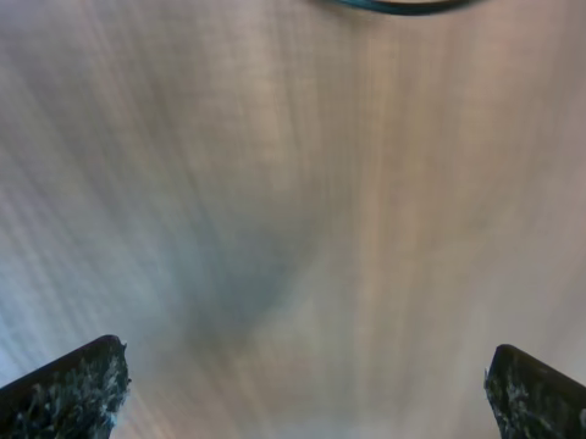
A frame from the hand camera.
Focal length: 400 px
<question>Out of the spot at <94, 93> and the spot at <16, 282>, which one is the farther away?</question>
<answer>The spot at <16, 282></answer>
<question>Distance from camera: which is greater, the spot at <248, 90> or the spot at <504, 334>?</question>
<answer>The spot at <504, 334></answer>
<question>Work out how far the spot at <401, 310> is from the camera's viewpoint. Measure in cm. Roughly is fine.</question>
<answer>27 centimeters</answer>
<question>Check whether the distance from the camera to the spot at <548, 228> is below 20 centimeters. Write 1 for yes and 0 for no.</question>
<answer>0</answer>
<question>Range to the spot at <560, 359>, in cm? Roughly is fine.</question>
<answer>57 centimeters</answer>
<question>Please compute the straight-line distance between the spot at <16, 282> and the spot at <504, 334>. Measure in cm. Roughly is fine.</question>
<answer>42 centimeters</answer>
